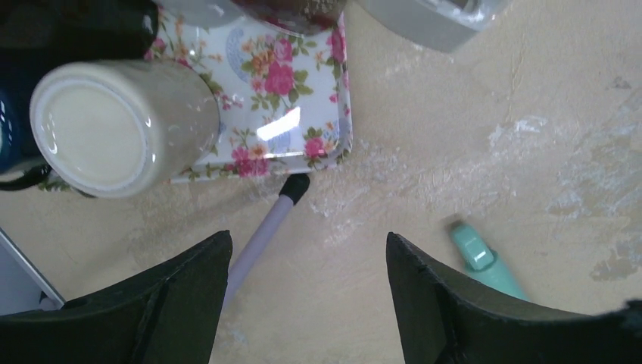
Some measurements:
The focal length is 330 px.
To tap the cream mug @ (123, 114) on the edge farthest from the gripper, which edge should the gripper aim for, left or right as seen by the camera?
left
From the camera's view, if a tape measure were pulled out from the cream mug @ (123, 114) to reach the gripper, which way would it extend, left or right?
right
